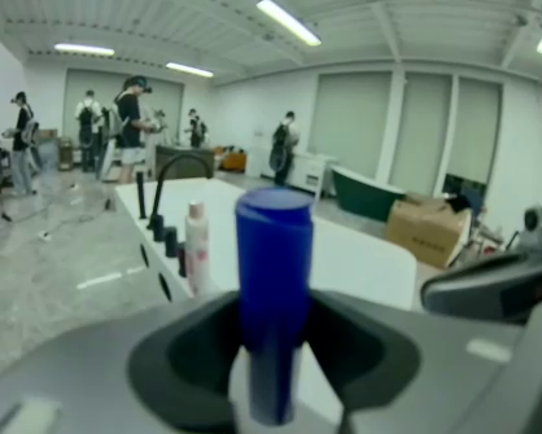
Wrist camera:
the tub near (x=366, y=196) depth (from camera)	2.8m
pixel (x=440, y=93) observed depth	2.2m
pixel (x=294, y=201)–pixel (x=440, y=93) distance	4.0m
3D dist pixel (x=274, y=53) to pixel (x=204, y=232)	4.7m
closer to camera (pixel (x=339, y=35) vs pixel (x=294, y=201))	Pixel (x=294, y=201)
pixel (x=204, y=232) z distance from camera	0.4m
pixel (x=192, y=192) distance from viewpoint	1.2m
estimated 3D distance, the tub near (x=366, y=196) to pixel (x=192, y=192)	2.5m
